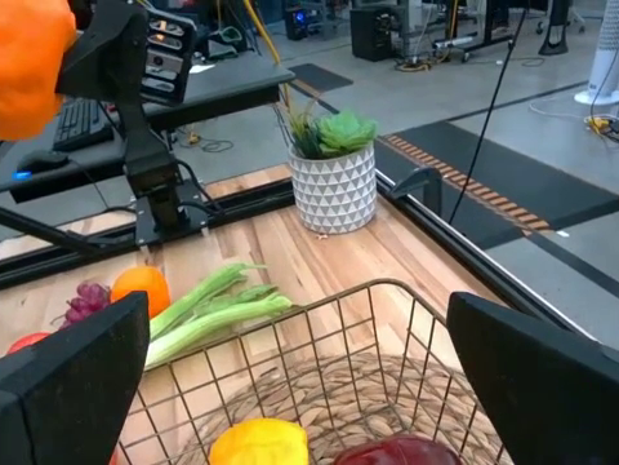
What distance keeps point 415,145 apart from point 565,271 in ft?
4.461

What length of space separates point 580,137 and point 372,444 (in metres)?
2.863

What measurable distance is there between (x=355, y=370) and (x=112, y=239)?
0.471 metres

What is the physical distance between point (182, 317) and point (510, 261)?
5.205 ft

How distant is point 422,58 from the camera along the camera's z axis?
435.5 centimetres

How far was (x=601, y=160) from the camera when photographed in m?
2.343

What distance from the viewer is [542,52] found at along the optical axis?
406.8cm

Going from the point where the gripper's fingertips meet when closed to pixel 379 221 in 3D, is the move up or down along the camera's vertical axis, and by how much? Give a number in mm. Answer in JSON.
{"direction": "up", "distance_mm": 36}

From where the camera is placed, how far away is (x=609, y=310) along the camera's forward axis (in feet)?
4.919

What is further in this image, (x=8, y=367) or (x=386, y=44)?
(x=386, y=44)

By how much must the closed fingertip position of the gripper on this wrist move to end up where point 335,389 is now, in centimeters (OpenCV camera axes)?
(2.6, 13.6, 30.8)

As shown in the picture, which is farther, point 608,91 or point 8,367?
point 608,91

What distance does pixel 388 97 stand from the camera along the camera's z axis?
12.018 feet

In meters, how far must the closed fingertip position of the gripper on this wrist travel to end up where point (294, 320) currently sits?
0.411

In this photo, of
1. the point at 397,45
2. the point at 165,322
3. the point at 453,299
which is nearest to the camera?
the point at 453,299

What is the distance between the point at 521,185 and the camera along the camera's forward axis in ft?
7.339

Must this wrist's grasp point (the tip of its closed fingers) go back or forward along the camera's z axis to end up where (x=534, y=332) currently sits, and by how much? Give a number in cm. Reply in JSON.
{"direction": "back", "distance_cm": 2.5}

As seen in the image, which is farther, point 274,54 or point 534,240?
point 534,240

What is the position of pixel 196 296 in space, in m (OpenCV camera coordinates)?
(-0.144, 0.081, 0.518)

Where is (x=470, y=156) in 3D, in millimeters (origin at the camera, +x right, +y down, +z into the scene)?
(935, -444, 2560)

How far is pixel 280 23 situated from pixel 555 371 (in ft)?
21.351

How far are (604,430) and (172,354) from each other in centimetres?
45.8

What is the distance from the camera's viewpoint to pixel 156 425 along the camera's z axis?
1.335ft

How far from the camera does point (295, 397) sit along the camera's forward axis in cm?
41.4

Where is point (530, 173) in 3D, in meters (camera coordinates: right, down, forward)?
(1.158, -0.309, 2.323)

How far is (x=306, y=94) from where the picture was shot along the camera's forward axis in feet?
13.448

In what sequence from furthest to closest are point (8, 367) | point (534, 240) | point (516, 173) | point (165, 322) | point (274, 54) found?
point (516, 173), point (534, 240), point (274, 54), point (165, 322), point (8, 367)
